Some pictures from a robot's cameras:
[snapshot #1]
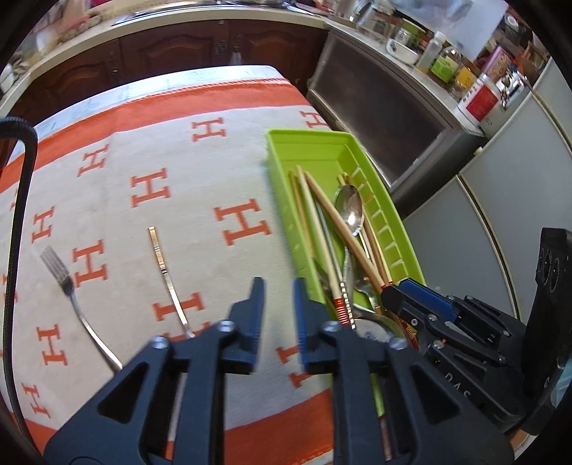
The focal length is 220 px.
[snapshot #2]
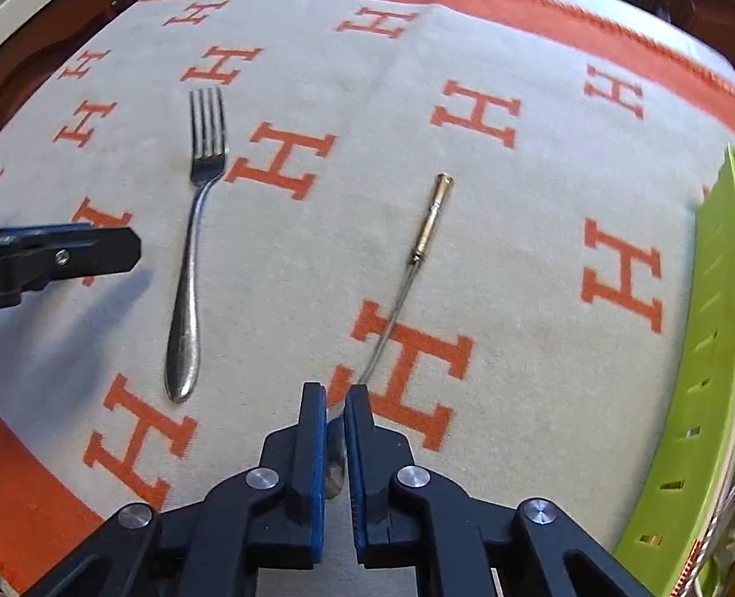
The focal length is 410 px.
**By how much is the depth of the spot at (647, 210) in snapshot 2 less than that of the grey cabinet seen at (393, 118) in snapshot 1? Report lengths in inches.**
14.1

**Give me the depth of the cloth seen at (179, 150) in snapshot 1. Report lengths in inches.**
9.6

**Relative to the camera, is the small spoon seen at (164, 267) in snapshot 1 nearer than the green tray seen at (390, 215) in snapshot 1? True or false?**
true

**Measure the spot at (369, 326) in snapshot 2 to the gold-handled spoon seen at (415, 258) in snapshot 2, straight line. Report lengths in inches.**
1.4

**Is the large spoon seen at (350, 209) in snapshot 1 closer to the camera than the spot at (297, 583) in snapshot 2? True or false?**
false

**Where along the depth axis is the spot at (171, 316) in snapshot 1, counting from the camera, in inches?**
6.4

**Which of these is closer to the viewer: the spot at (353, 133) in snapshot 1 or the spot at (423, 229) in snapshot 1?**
spot at (423, 229) in snapshot 1

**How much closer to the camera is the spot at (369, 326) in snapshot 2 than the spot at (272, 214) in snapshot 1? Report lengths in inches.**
3.0

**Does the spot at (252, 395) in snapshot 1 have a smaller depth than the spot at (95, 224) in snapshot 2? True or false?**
true

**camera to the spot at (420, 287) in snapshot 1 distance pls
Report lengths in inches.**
6.0

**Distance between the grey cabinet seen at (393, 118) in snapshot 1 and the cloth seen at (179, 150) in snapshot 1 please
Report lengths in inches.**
23.2

